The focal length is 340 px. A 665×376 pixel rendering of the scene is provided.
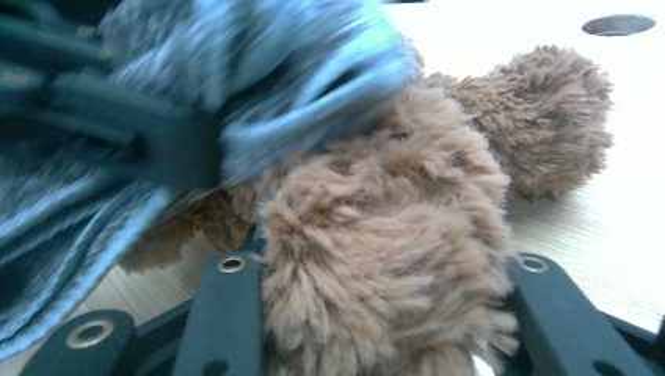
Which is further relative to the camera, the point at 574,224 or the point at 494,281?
the point at 574,224

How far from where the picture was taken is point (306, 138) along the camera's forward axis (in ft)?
0.257

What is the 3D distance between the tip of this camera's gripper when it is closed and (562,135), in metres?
0.095

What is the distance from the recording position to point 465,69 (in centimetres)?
30.5

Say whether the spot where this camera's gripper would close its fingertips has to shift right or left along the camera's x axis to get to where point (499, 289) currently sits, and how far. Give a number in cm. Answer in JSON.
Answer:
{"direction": "right", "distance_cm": 2.3}

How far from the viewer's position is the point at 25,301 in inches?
4.15

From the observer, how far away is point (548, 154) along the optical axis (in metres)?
0.147

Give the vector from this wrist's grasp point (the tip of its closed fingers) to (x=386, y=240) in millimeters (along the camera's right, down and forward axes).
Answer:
(2, 4, -46)

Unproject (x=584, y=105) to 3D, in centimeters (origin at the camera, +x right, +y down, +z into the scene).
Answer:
(10.0, -3.2, 13.3)

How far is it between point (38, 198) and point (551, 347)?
129 mm

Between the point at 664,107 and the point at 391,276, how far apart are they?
248mm

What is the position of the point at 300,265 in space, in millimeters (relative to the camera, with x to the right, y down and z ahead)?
(-6, 15, 67)

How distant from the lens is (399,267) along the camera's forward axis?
0.063 meters

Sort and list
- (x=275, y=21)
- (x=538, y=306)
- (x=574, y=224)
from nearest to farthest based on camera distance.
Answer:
(x=538, y=306) → (x=275, y=21) → (x=574, y=224)

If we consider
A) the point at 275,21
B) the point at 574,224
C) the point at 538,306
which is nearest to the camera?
the point at 538,306

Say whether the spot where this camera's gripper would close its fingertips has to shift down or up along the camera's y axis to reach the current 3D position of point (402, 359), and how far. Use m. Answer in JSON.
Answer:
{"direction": "down", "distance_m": 0.024}

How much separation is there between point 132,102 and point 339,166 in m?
0.056

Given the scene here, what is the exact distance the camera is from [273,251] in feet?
0.233

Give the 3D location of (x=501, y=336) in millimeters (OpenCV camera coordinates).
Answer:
(31, 27, 63)

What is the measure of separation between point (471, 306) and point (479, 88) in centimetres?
10.8

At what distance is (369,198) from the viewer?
0.234 ft

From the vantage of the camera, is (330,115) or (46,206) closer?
(330,115)

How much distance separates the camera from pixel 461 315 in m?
0.062

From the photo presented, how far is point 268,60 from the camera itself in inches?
3.51

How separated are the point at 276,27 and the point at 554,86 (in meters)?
0.112
